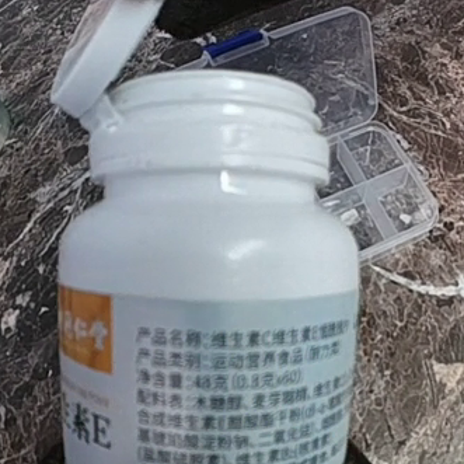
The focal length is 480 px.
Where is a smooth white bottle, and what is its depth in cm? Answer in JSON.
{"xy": [206, 289], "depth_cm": 5.6}
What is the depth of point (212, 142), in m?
0.063
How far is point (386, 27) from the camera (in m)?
0.289
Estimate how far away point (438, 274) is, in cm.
20.4
